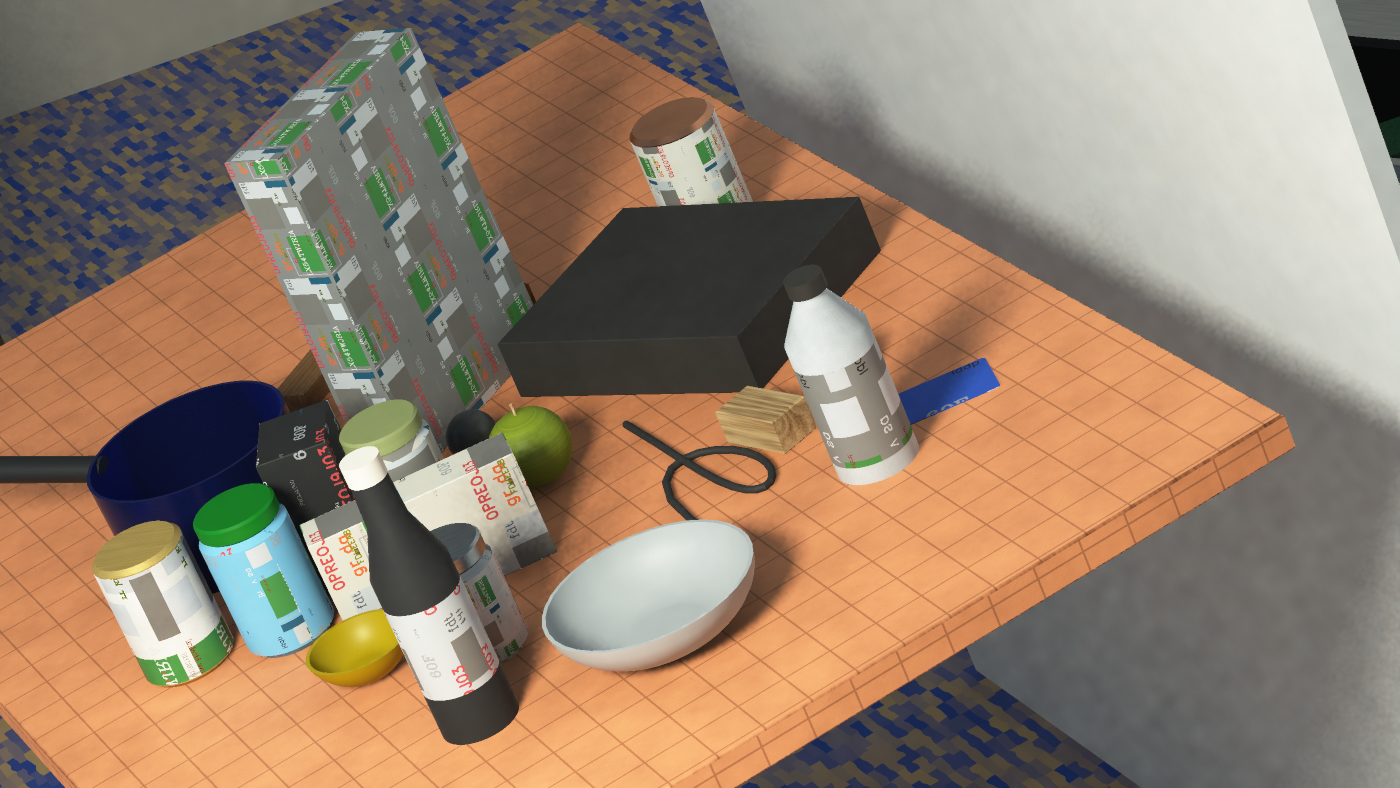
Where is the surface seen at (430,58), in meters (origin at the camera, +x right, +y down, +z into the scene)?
(-0.369, -0.459, 7.087)

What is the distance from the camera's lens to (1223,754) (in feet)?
15.212

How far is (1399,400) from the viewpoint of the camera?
3832mm

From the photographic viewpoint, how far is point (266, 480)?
12.970 ft

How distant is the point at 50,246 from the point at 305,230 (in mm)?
3043

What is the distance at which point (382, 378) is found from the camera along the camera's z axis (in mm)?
4083

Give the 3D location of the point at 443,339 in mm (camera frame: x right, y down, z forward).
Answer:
(-205, -44, 4145)

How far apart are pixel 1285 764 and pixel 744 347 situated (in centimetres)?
76.7

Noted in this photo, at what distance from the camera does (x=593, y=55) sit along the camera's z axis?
4.715 meters

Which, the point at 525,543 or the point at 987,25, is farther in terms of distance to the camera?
the point at 987,25

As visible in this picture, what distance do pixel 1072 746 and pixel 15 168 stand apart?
8.929ft

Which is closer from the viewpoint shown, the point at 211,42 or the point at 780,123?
the point at 780,123

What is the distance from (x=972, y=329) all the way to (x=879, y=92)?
0.583 meters

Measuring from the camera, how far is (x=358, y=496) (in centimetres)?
365.1

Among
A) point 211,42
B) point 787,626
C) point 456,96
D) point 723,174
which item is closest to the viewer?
point 787,626

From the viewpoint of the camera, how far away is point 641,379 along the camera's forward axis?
13.415 feet

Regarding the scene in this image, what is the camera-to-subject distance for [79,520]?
4279mm
